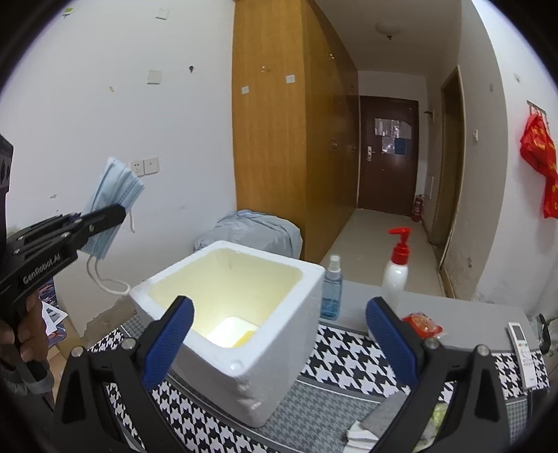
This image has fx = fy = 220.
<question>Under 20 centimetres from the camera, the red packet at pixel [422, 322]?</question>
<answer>nope</answer>
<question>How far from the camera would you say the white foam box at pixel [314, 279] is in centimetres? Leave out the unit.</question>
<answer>23.1</answer>
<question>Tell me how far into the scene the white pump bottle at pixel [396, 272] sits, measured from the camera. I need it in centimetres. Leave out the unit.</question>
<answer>27.0</answer>
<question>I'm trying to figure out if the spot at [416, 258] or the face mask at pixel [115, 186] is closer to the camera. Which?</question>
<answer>face mask at pixel [115, 186]</answer>
